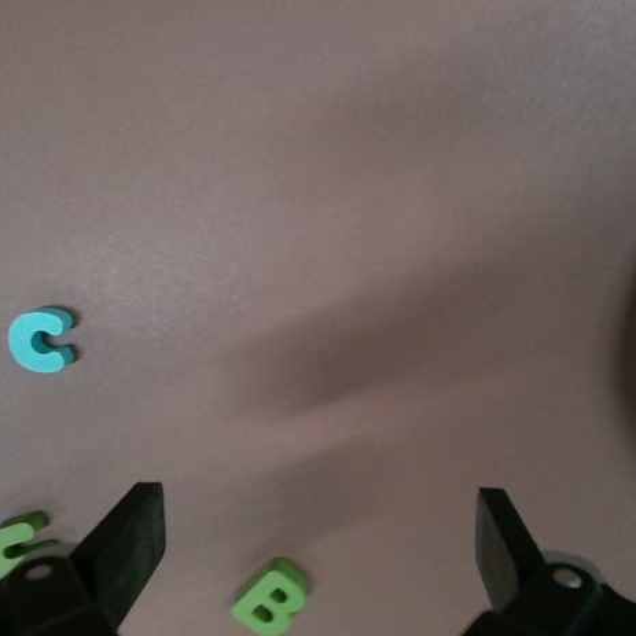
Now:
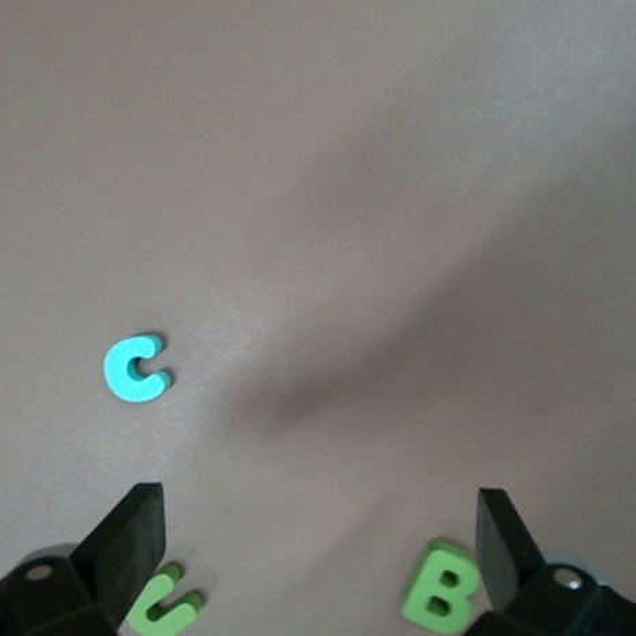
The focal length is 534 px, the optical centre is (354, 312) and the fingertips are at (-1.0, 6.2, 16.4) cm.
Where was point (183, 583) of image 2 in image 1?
[44, 532]
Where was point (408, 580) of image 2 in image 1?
[243, 587]
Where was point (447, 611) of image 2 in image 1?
[269, 619]
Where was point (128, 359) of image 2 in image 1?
[33, 331]
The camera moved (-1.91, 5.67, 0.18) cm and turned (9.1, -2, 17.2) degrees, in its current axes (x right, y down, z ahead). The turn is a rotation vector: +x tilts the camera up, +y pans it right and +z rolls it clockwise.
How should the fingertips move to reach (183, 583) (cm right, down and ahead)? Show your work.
In image 1: (44, 532)
Lens distortion: small
With the camera's turn undone = (44, 532) rotated by (-9.1, 2, -17.2) degrees = (137, 722)
Parallax in y = 722 - 583 = 139 px
Pixels from centre = 722 - 312 = 410 px
Depth = (focal length · move down - pixels from centre · move ahead) / parallax = (534 · 5.67 - 410 · 0.18) / 139 = (3027.78 - 73.8) / 139 = 2953.98 / 139 = 21.3 cm
Right of the camera = (x - centre x) · depth / focal length = (183 - 354) · 21.3 / 534 = -6.8 cm
Down from the camera = (y - centre y) · depth / focal length = (583 - 312) · 21.3 / 534 = 10.8 cm
Offset = (right, down, depth) - fingertips = (-6.8, 10.8, 21.3) - (-1.0, 6.2, 16.4) = (-5.8, 4.6, 4.9) cm
Would the fingertips close on that exact spot? no
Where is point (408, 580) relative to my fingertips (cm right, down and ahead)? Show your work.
In image 1: (243, 587)
Lens distortion: small
With the camera's turn undone = (243, 587) rotated by (-9.1, 2, -17.2) degrees = (360, 723)
Parallax in y = 723 - 580 = 143 px
Pixels from centre = 723 - 312 = 411 px
Depth = (focal length · move down - pixels from centre · move ahead) / parallax = (534 · 5.67 - 411 · 0.18) / 143 = (3027.78 - 73.98) / 143 = 2953.8 / 143 = 20.7 cm
Right of the camera = (x - centre x) · depth / focal length = (408 - 354) · 20.7 / 534 = 2.1 cm
Down from the camera = (y - centre y) · depth / focal length = (580 - 312) · 20.7 / 534 = 10.4 cm
Offset = (right, down, depth) - fingertips = (2.1, 10.4, 20.7) - (-1.0, 6.2, 16.4) = (3.1, 4.2, 4.3) cm
Would the fingertips close on that exact spot? no
